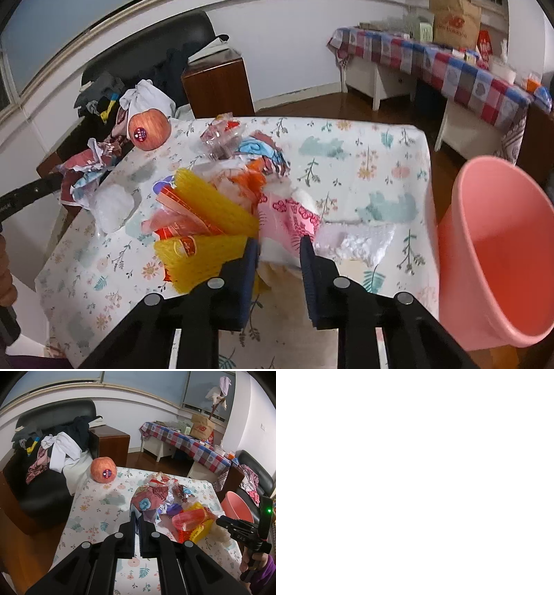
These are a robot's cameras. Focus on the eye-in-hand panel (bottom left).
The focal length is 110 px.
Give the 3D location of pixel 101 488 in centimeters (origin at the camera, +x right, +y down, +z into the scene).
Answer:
(-10.4, 0.1, 29.8)

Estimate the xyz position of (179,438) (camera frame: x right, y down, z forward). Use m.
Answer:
(0.508, -0.599, 1.121)

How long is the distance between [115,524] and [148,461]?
1.395 metres

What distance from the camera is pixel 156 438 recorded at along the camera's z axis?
4.567ft

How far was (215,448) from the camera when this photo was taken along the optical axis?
972 mm

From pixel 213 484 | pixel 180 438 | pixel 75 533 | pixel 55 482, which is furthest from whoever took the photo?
pixel 180 438

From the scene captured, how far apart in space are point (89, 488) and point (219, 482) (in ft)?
3.773

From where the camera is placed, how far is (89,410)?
689mm

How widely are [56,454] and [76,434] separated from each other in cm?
18.1

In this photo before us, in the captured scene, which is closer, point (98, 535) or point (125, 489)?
point (98, 535)

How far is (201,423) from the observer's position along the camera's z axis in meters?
1.071

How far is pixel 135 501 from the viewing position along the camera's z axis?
14.0cm

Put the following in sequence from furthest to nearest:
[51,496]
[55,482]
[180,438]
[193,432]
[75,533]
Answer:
1. [193,432]
2. [180,438]
3. [55,482]
4. [51,496]
5. [75,533]

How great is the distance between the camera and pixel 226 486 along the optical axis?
813 millimetres

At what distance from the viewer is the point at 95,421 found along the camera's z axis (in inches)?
26.47

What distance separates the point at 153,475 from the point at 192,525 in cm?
21.5

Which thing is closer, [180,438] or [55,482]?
[55,482]

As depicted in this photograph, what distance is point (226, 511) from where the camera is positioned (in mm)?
297

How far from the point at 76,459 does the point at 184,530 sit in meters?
0.605

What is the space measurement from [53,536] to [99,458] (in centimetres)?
55.5

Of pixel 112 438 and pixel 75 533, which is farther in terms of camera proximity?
pixel 112 438

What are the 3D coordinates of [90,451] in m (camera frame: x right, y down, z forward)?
(-0.310, -0.240, 0.621)

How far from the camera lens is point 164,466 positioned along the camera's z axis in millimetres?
1496
